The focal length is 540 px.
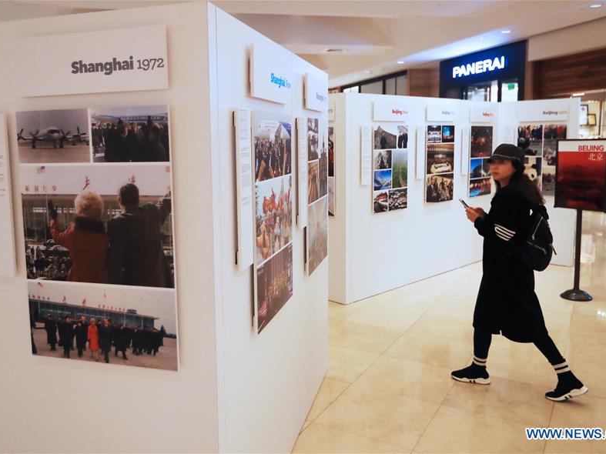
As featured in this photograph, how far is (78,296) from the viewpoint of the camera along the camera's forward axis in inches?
95.6

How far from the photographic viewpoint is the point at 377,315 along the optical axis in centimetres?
643

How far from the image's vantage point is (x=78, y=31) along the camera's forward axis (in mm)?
2331

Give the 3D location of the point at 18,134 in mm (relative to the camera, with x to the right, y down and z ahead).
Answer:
(-1279, -418, 2433)

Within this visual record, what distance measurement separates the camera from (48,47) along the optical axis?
2332 mm

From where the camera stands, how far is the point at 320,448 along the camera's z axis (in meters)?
3.62

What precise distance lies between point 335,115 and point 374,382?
3343 mm

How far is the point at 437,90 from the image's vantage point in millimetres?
17897

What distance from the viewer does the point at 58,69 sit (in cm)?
233

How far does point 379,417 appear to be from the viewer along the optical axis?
403cm

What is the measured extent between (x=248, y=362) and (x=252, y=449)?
0.48 meters

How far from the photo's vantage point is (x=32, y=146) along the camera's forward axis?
2406mm

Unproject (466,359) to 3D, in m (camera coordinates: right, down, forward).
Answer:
(1.53, 1.25, 5.10)

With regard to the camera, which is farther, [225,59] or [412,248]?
[412,248]

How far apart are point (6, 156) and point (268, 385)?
1786 mm

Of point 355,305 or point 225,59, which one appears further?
point 355,305

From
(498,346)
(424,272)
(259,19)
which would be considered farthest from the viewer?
(259,19)

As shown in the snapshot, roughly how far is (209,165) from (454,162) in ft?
22.1

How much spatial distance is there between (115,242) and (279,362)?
1.38 meters

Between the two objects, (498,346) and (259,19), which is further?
(259,19)

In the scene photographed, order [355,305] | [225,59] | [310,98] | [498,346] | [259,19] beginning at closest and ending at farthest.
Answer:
1. [225,59]
2. [310,98]
3. [498,346]
4. [355,305]
5. [259,19]

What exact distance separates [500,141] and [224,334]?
7967 millimetres

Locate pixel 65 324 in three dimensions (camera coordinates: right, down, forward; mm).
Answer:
(-1096, 450, 2500)
